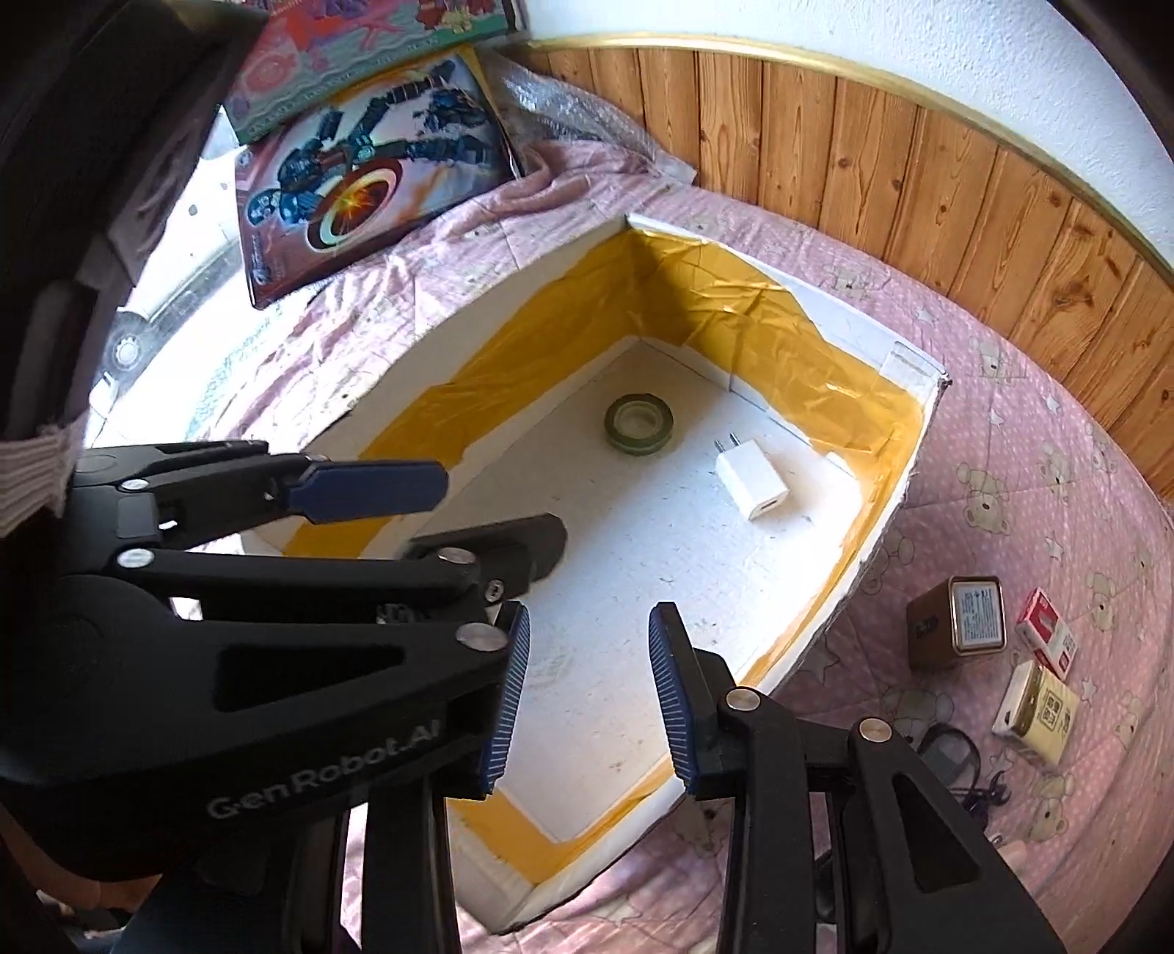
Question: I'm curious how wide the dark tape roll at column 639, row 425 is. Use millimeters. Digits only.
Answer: 48

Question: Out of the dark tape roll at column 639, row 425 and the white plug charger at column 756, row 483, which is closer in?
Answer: white plug charger

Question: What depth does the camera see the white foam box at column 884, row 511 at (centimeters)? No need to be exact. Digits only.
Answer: 14

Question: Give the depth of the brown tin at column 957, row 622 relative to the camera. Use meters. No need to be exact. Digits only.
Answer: 0.18

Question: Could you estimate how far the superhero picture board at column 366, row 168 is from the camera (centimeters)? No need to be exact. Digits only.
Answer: 46

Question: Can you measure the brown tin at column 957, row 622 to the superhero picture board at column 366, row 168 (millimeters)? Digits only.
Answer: 793

